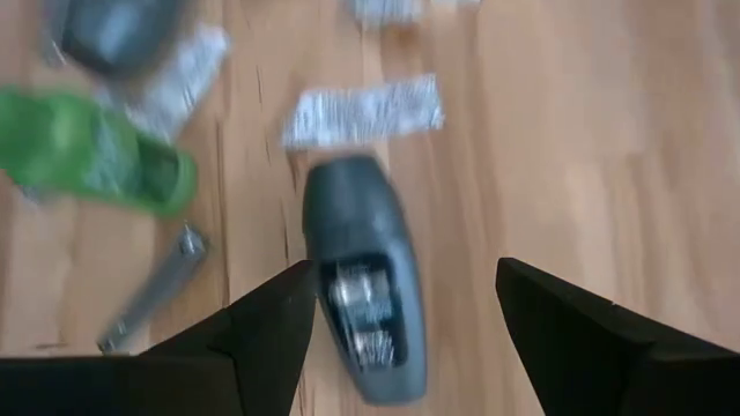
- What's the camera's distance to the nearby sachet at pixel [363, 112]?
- 20.2 cm
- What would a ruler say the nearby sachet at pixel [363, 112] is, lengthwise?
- 8.5 cm
